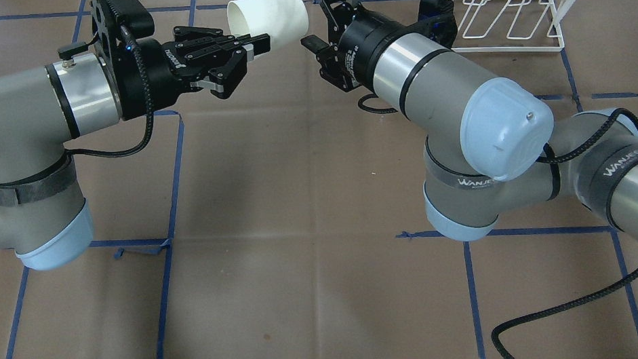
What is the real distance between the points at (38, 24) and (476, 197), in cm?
94.5
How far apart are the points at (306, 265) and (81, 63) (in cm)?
48.7
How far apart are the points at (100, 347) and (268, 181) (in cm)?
36.6
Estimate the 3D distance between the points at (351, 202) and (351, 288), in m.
0.138
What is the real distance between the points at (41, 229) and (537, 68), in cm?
84.5
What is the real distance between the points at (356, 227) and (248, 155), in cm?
22.8
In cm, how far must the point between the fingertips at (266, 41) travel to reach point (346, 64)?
11.6
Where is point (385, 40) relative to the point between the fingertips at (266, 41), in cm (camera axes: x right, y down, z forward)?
12.5, 1.3, -9.1
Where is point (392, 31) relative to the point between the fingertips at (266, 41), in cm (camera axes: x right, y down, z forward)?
13.2, 0.5, -9.4
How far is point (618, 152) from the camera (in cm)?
41.4
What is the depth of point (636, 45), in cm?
90.2
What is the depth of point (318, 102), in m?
0.890
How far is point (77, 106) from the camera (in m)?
0.434
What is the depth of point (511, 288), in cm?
73.6
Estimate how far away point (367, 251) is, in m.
0.775
